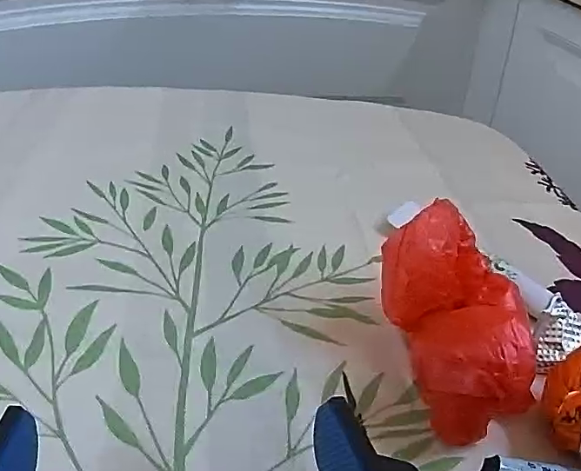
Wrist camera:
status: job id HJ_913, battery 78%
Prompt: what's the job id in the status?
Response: the job id is HJ_913.

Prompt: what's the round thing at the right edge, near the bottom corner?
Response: it's a shiny orange object that looks like it's wrapped in crinkly plastic.

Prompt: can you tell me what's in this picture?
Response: a table covered with a pale leaf-patterned cloth has a crumpled red plastic bundle and a few other items on its right side, with two dark gripper tips at the bottom.

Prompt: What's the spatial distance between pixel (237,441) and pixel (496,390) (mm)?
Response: 84

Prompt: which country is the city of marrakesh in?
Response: marrakesh is in morocco.

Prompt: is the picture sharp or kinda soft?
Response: it's a bit soft and grainy, but the main things are still easy to make out.

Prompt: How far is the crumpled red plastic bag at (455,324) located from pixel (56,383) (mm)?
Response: 135

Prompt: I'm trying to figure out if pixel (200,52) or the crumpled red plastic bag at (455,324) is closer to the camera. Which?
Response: crumpled red plastic bag at (455,324)

